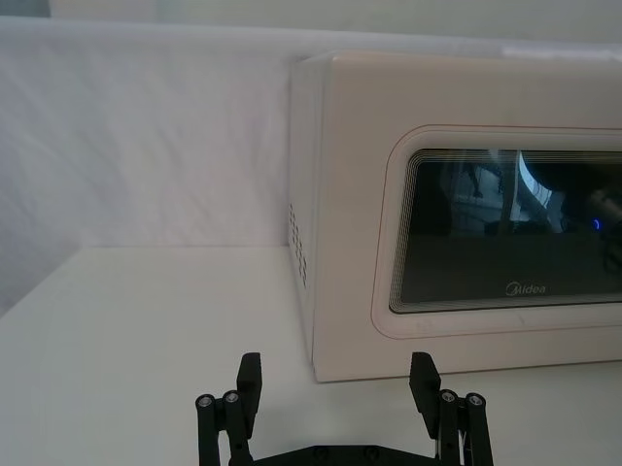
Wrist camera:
> What's the camera depth reading for the spot at (176, 255)? I need it in mm.
520 mm
> What's the camera depth reading for the spot at (584, 171)? I need it in mm.
269 mm
> What's the camera depth reading for the spot at (208, 283)? I need it in mm.
464 mm
> What's the camera depth reading for the spot at (266, 29)? I need it in mm.
464 mm
> What's the camera depth reading for the spot at (396, 334)? I need it in mm.
301 mm
> What's the camera depth reading for the spot at (368, 183)? I need it in mm.
248 mm
